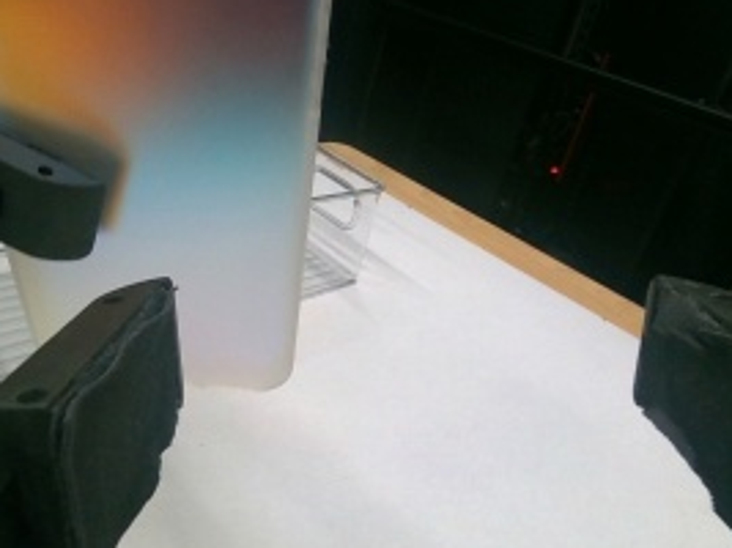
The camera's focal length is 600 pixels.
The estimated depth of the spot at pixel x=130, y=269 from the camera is 0.5 ft.
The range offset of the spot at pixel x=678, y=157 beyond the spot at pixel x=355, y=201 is 4.0 ft.
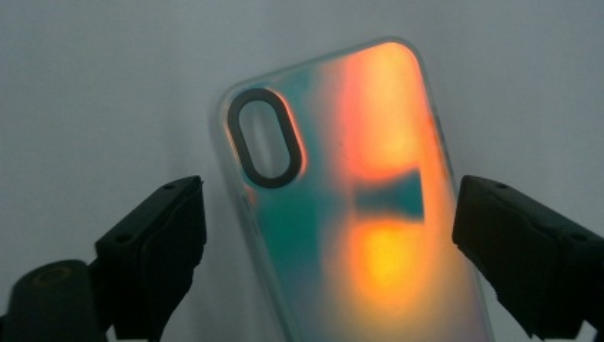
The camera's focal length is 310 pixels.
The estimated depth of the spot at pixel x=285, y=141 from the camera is 0.4 ft.
